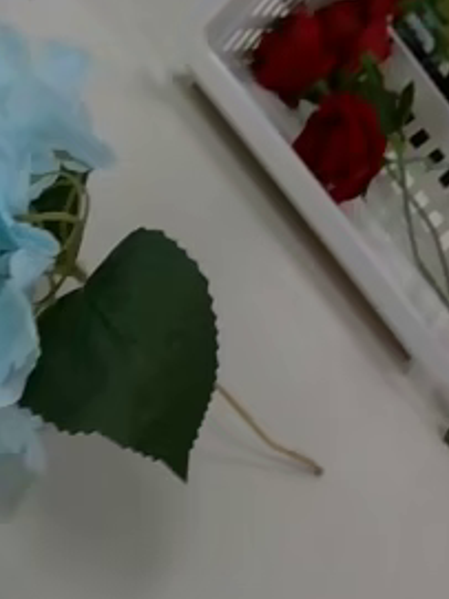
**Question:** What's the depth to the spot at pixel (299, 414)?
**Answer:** Along the camera's viewing axis, the spot at pixel (299, 414) is 53.7cm out.

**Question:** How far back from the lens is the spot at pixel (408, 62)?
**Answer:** The distance between the lens and the spot at pixel (408, 62) is 87.2cm.

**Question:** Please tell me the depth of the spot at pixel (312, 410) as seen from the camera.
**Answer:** The spot at pixel (312, 410) has a depth from the camera of 55.5cm.

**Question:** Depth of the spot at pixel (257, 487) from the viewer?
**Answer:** The spot at pixel (257, 487) lies at roughly 46.1cm from the camera.

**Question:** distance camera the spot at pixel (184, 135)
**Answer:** The spot at pixel (184, 135) lies at roughly 65.7cm from the camera.

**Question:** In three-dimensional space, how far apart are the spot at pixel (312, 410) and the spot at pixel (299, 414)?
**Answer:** The real-world distance between the spot at pixel (312, 410) and the spot at pixel (299, 414) is approximately 2.0cm.

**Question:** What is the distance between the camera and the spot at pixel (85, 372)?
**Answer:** The spot at pixel (85, 372) appears at a camera distance of 29.6cm.

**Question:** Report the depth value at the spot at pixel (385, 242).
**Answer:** In this image, the depth of the spot at pixel (385, 242) is roughly 83.1cm.

